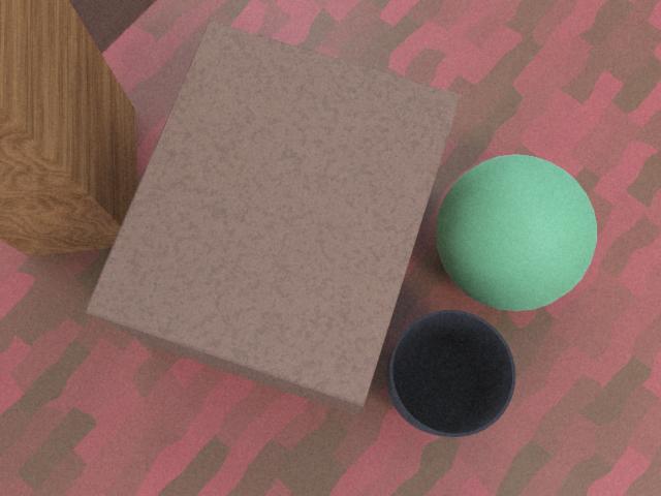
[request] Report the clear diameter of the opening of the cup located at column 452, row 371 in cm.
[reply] 4.5
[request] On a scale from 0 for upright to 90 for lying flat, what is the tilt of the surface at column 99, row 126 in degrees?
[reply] 0
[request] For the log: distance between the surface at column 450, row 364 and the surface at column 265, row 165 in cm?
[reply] 13.1
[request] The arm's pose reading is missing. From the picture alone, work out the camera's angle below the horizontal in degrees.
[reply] 75
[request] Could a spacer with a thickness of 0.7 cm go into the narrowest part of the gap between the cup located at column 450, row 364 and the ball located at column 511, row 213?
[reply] Yes.
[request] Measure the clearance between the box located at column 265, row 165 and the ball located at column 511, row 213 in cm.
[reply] 0.7
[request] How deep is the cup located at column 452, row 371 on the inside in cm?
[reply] 5.4
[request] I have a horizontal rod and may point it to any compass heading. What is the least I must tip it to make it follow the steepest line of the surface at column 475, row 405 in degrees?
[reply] 81
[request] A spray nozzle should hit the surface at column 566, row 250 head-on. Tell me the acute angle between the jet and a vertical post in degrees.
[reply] 37
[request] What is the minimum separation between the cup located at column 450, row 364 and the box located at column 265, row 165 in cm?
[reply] 0.5
